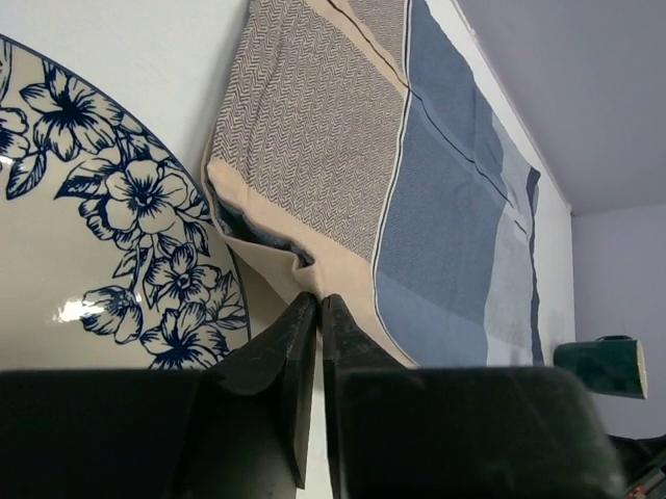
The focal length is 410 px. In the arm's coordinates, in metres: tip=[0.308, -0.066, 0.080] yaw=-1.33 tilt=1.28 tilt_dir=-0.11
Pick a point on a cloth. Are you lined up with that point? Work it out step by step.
Cloth: at (368, 181)
Spot straight below the gripper: (241, 309)
Offset right in the image ≈ 0.116 m
Offset up in the image ≈ 0.102 m
Image right, in the arm's axes = (cos(yaw), sin(yaw)) = (cos(-1.33), sin(-1.33)) = (0.238, -0.971)
Image up, in the arm's axes = (-sin(yaw), cos(yaw)) = (0.971, 0.238)
Move = offset right × image right + offset up × image up = 0.116 × (0.238, -0.971) + 0.102 × (0.971, 0.238) = (0.127, -0.088) m
Goal = tip + move = (0.308, -0.066) + (0.127, -0.088) = (0.435, -0.154) m
Length of the move = √(0.127² + (-0.088)²) = 0.155 m
Lined up (within 0.02 m)? 0.155 ≥ 0.02, so no
